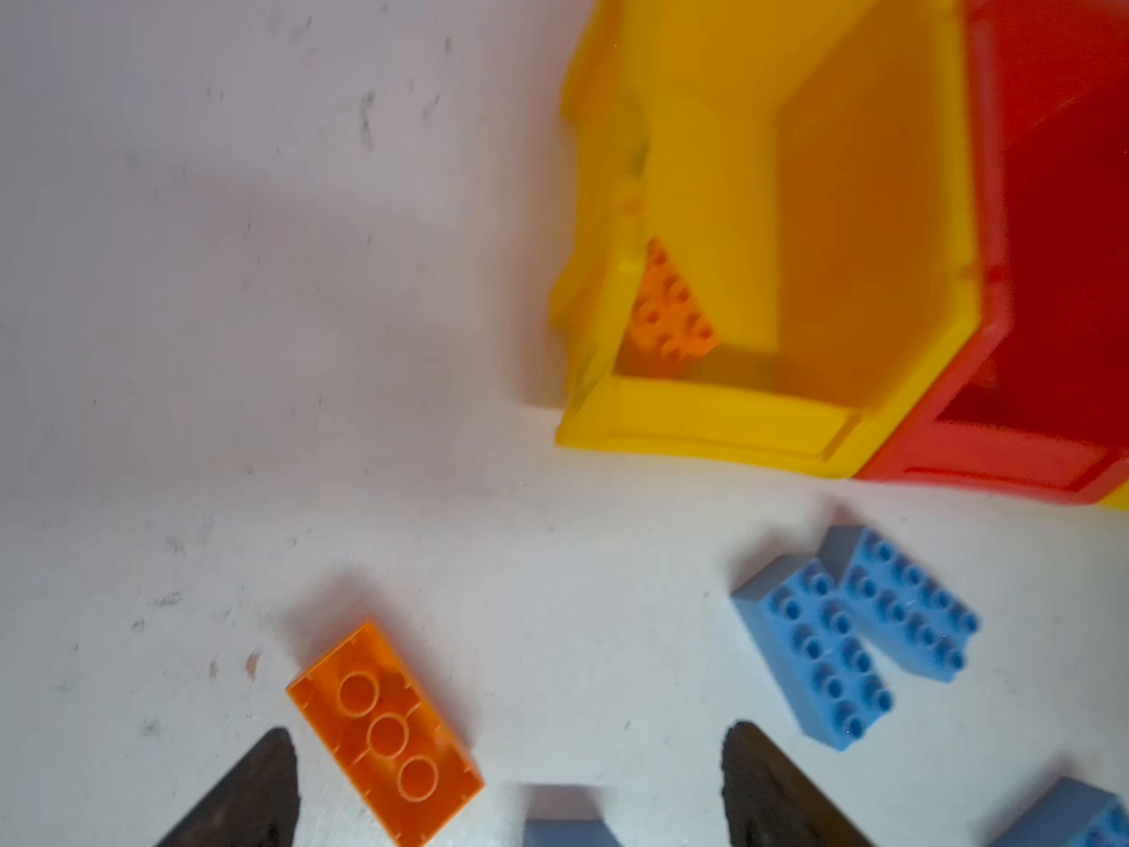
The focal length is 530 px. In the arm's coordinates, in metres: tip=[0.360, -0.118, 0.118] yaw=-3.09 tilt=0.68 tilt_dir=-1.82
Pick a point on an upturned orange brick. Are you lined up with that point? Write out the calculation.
Upturned orange brick: at (385, 739)
Going straight down, the gripper lands at: (434, 658)
Offset right in the picture ≈ -0.017 m
Offset up in the picture ≈ -0.020 m
Picture right, in the arm's axes = (cos(yaw), sin(yaw)) = (cos(-3.09), sin(-3.09)) = (-0.999, -0.052)
Picture up, in the arm's axes = (-sin(yaw), cos(yaw)) = (0.052, -0.999)
Move = offset right × picture right + offset up × picture up = -0.017 × (-0.999, -0.052) + (-0.020) × (0.052, -0.999) = (0.016, 0.021) m
New position = tip + move = (0.360, -0.118) + (0.016, 0.021) = (0.376, -0.097) m
Distance to move = √(0.016² + 0.021²) = 0.026 m
Lined up (within 0.02 m)? 0.026 ≥ 0.02, so no
